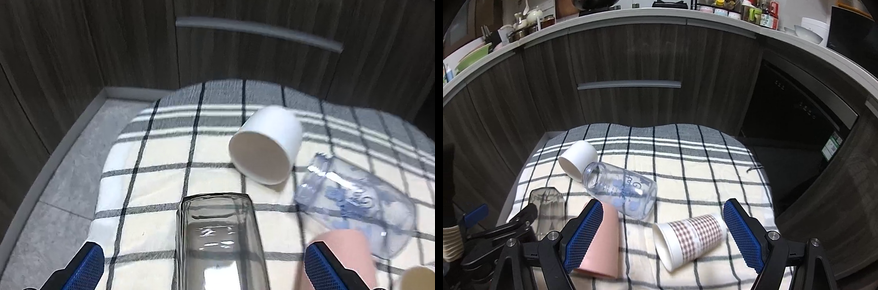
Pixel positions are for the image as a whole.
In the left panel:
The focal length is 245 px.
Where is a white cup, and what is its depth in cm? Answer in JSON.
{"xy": [267, 145], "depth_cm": 22.1}
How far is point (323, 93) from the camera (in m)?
0.83
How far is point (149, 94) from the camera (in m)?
1.05
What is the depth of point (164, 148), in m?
0.29
